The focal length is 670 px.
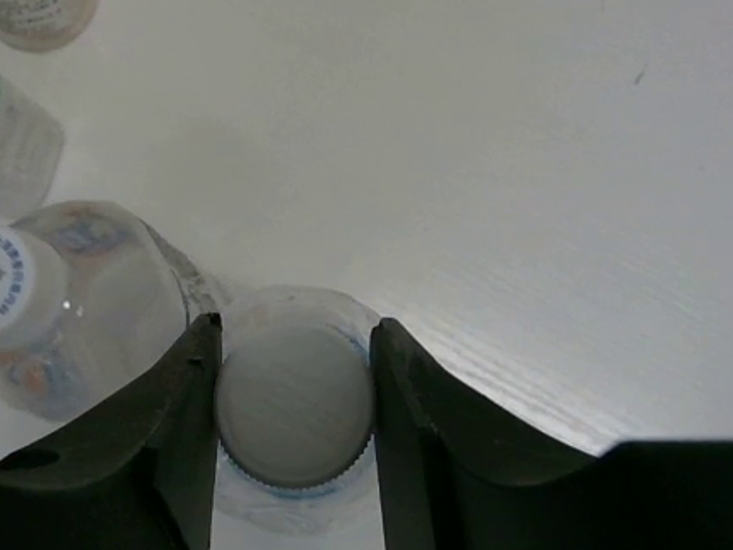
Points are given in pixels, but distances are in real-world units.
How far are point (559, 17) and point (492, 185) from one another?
10.4 cm

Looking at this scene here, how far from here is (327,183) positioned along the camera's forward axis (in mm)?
361

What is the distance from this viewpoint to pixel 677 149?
0.362m

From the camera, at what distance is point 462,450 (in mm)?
79

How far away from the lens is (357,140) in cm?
36.4

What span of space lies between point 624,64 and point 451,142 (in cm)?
10.3

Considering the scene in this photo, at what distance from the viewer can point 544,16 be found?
0.373 m

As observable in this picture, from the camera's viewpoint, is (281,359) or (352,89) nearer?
(281,359)

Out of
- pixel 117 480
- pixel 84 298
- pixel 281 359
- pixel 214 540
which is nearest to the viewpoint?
pixel 117 480

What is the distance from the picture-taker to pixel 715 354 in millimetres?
347

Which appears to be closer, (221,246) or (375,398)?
(375,398)

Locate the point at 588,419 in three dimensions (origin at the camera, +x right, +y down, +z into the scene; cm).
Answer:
(10.8, 7.0, 34.2)

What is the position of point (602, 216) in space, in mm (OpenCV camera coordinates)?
(121, -31, 357)

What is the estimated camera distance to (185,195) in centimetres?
36.1

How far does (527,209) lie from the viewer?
1.174 ft

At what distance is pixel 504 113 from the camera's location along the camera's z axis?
0.365 meters

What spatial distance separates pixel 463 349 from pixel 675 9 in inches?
8.70

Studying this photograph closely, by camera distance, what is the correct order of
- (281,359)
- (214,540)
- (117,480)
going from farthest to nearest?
(214,540) → (281,359) → (117,480)

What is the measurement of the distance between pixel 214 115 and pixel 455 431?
12.44 inches

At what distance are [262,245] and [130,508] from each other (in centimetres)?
29.5

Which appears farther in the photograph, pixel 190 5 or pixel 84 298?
pixel 190 5

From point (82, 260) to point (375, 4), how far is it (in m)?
0.257

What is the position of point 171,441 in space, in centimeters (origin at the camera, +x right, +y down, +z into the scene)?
(-2.5, 2.1, 8.6)
